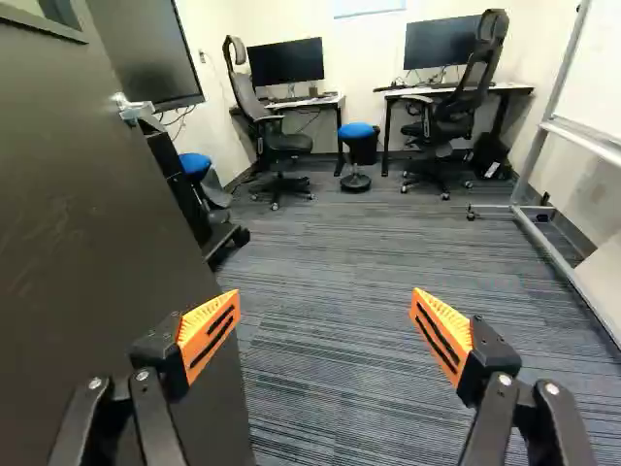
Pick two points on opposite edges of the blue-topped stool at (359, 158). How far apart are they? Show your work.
Physical span: about 60.5 cm
Opposite edges: (359, 122), (359, 191)
Apparent span = 191 - 122 = 69 px
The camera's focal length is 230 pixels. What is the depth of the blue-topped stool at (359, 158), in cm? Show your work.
Distance from the camera = focal length * physical span / apparent span = 230 * 60.5 / 69 = 201.7 cm
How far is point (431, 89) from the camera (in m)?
2.187
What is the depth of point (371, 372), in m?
0.960
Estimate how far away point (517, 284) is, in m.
1.237
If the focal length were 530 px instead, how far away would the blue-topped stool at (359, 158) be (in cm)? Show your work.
Distance from the camera = focal length * physical span / apparent span = 530 * 60.5 / 69 = 464.7 cm
